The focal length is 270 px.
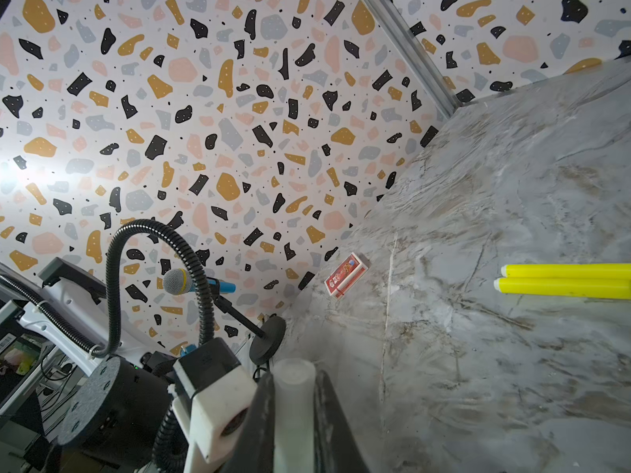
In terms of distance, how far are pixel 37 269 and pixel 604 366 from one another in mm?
964

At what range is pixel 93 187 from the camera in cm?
58.8

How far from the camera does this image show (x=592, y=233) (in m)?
0.290

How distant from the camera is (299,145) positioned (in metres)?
0.679

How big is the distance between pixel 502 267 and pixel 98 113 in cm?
80.3

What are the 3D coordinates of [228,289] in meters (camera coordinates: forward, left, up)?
(0.629, 0.213, -0.121)

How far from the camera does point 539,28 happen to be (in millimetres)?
476

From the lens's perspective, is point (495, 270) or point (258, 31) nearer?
point (495, 270)

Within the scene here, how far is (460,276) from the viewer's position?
0.366 metres

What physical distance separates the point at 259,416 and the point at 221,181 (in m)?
0.650

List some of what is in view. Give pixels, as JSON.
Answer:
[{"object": "clear pen cap", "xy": [293, 393]}]

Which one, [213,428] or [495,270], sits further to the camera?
[495,270]

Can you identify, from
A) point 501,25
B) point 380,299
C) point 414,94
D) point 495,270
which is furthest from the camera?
point 414,94

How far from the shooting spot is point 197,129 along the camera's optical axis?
0.620 metres

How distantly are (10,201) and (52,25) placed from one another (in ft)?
1.220

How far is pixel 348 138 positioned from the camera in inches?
27.65

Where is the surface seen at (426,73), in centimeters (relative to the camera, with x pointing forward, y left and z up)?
(68.6, -27.5, 38.4)

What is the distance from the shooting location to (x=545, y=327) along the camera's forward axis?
26.6cm
